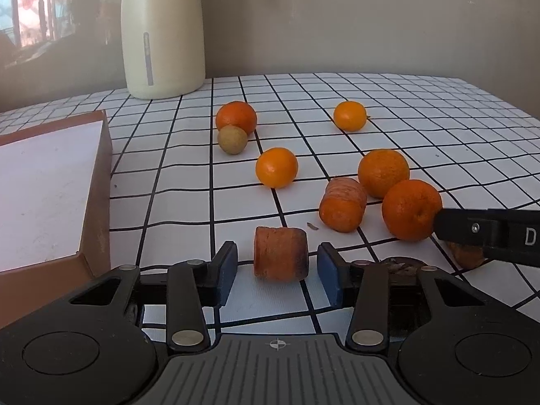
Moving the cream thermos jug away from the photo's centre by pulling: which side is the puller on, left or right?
Left.

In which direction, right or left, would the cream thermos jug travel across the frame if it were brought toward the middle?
Right.

